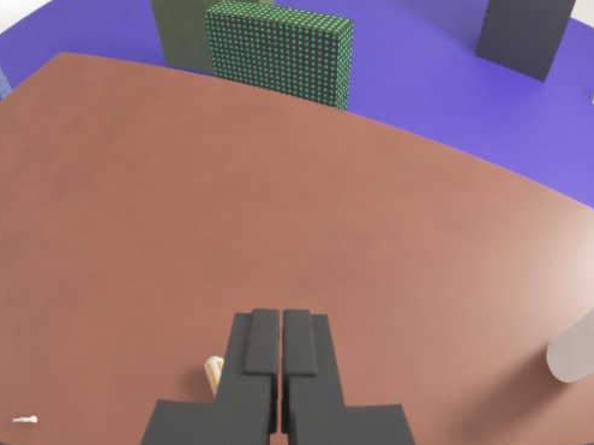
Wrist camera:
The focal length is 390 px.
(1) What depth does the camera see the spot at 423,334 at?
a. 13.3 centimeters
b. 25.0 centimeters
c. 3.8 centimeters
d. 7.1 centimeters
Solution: b
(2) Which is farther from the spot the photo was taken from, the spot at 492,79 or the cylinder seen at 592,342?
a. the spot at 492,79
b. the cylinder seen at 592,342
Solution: a
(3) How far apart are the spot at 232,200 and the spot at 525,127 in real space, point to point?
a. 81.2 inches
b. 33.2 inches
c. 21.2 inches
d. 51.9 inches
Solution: a
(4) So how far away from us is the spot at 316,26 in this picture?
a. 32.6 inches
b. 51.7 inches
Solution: b
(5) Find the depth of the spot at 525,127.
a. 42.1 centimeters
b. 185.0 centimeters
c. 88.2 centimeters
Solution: b
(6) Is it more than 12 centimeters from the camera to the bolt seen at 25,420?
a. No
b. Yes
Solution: b
